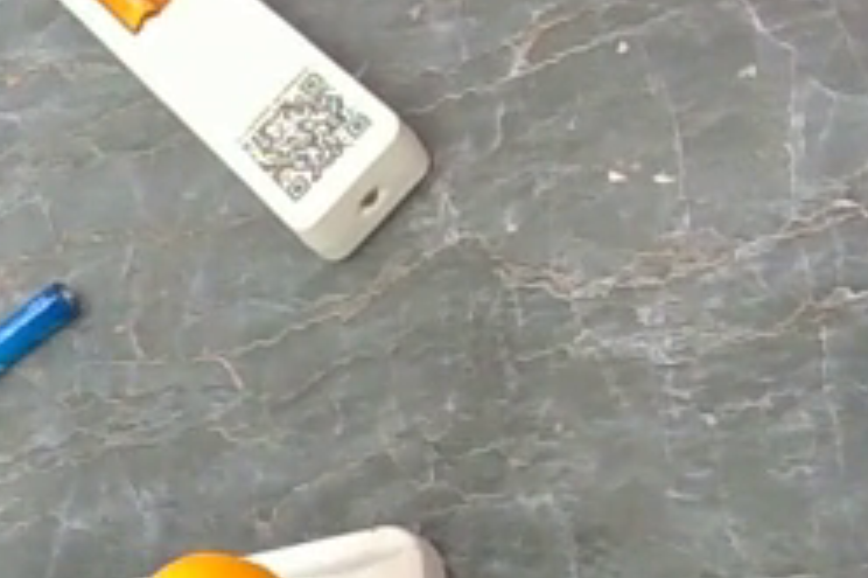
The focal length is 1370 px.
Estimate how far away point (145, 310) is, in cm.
35.8
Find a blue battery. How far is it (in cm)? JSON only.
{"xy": [54, 306], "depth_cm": 36.5}
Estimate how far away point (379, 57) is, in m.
0.344
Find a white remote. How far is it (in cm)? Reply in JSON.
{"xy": [316, 148], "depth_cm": 31.7}
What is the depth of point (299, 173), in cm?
31.8
